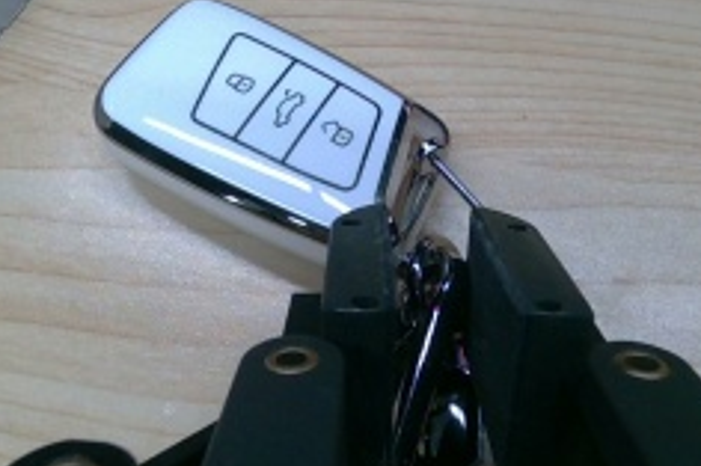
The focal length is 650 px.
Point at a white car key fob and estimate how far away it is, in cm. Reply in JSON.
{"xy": [239, 114], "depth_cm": 11.8}
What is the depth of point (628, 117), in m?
0.136
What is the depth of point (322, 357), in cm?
7.0
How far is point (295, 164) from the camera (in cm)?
11.4
